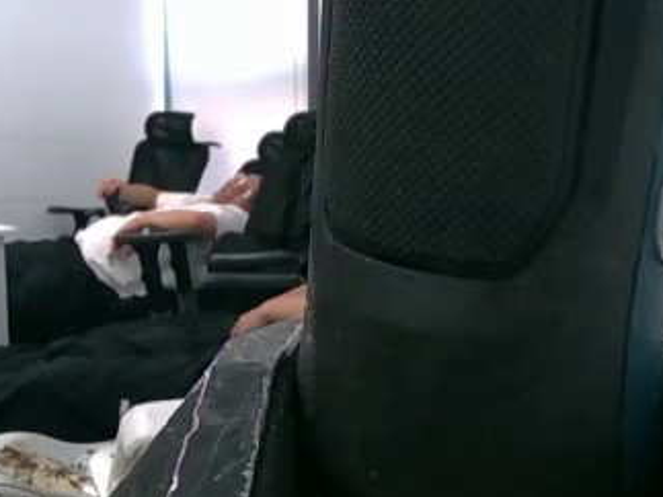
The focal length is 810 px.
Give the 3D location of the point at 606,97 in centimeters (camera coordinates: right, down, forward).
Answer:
(2.1, -1.1, 6.0)

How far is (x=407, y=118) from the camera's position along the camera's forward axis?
64 mm

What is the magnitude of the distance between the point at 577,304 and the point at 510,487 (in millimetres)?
17

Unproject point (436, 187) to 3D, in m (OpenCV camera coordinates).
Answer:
(0.008, -0.005, 0.064)

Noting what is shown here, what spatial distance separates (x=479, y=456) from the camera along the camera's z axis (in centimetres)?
6.8

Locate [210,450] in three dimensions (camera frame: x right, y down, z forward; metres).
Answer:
(-0.010, 0.017, 0.067)

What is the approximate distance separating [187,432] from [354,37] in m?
0.036

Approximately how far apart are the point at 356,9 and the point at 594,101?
0.066ft

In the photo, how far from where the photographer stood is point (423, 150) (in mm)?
64

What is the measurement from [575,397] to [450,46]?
0.030m

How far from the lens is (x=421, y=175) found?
0.210ft

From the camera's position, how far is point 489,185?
2.45 inches

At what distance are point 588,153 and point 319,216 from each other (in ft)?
0.080

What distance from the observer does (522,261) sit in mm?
63

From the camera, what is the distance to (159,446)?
0.069 m

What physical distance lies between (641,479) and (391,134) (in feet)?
0.132

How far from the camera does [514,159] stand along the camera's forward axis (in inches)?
2.41

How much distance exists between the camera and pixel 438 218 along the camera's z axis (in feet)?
0.210
